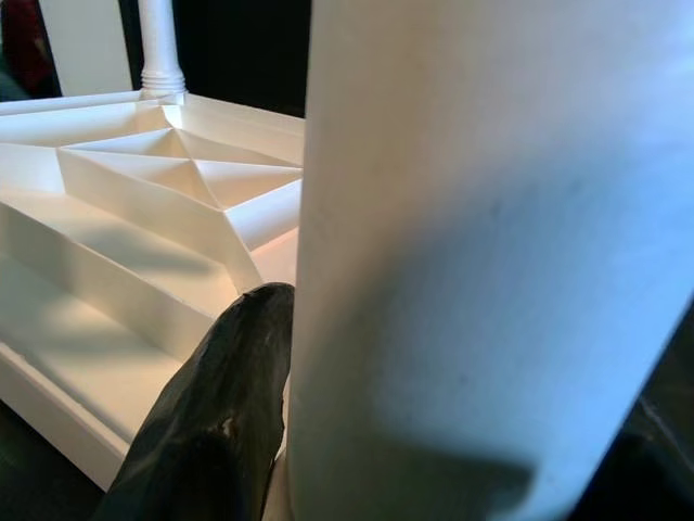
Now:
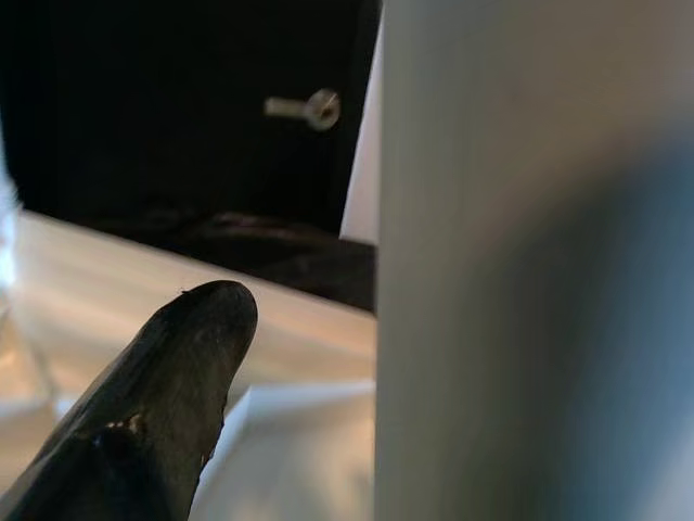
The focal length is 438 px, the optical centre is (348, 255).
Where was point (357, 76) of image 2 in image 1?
out of view
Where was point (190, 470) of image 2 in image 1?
on the gripper
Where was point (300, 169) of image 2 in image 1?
hidden
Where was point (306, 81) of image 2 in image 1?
out of view
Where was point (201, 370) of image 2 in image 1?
on the gripper
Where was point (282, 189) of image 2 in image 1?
hidden
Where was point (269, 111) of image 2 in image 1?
out of view
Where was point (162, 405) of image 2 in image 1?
on the gripper
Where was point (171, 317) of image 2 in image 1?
on the gripper
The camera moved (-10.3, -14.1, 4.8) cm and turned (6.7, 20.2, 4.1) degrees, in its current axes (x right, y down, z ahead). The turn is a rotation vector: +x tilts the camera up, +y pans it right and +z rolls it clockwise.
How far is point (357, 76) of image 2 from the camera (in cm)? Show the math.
In image 1: out of view, so can't triangulate
Depth by eye ≈ 73.1 cm
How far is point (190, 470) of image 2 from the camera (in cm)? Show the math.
In image 1: it moves with the camera, so can't triangulate
Depth by eye ≈ 6.6 cm
